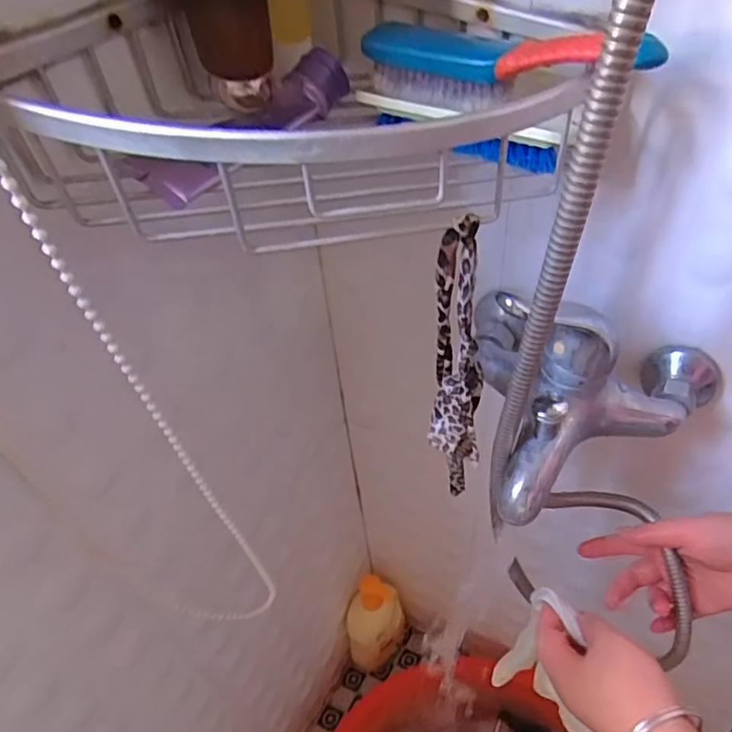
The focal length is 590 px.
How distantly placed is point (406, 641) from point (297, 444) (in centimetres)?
49.5

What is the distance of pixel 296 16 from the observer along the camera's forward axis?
1.267 feet

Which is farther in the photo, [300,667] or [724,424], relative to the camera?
[300,667]

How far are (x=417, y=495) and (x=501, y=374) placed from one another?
35.7 cm

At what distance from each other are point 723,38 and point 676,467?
320 millimetres

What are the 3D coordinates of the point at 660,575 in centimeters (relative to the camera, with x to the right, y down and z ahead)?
(23.9, 17.1, 41.5)

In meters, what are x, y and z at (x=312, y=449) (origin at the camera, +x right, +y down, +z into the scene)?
(-0.050, 0.102, 0.683)

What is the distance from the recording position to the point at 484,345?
0.447 m

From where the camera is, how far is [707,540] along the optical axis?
37.3 centimetres

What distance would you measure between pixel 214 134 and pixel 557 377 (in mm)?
237

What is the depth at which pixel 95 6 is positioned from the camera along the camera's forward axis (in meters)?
0.343

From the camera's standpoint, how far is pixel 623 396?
0.388 meters

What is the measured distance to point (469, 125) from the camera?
0.268 metres

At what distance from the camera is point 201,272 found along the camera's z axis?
17.20 inches

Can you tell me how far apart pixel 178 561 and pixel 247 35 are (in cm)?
37.6

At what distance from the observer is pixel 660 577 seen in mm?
414

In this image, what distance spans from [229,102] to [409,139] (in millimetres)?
159

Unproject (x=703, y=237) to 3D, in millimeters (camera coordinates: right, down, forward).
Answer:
(217, -80, 351)

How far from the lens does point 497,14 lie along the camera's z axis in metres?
0.351

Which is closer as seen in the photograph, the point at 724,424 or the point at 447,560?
the point at 724,424
